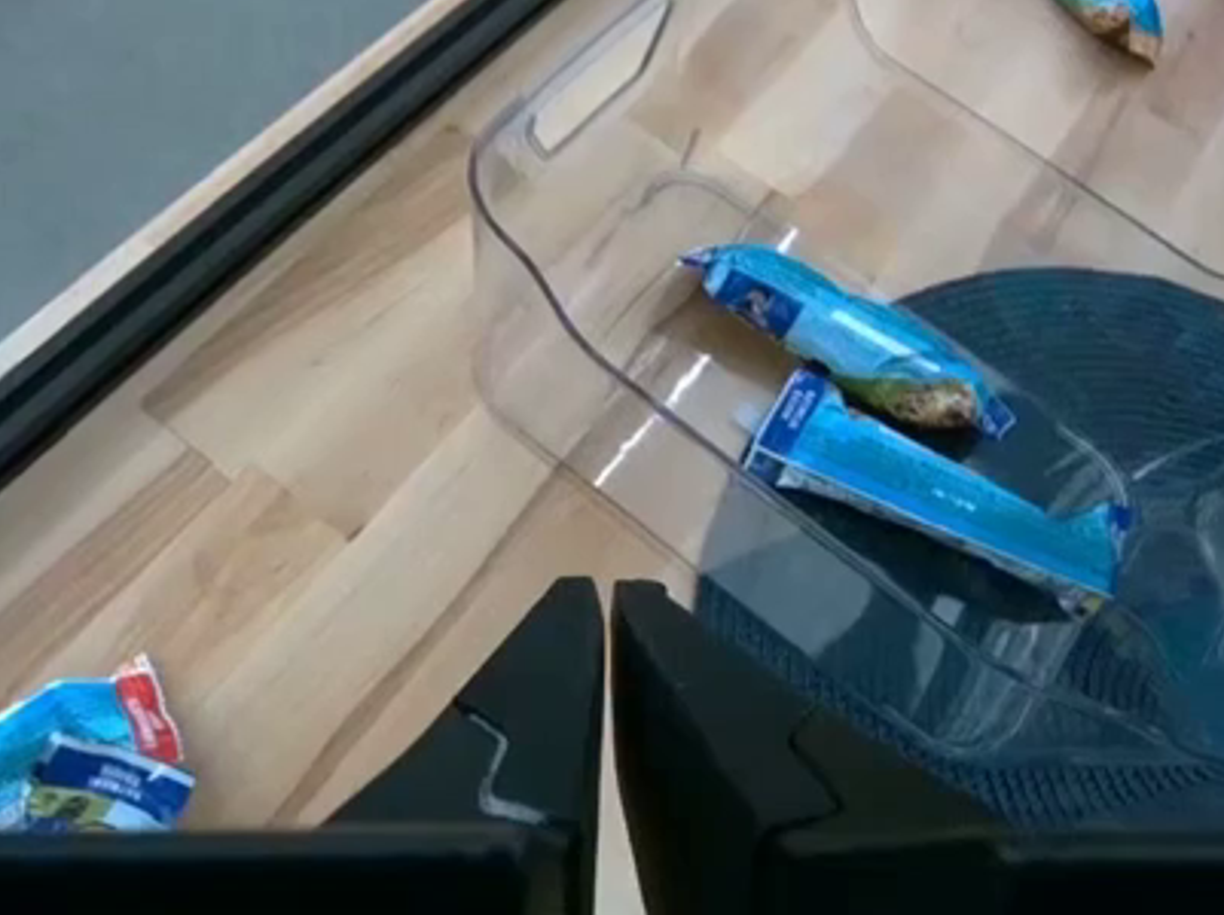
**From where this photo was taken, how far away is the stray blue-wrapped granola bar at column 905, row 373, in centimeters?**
Its depth is about 34.9 cm.

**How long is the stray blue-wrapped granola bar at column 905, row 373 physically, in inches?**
4.6 in.

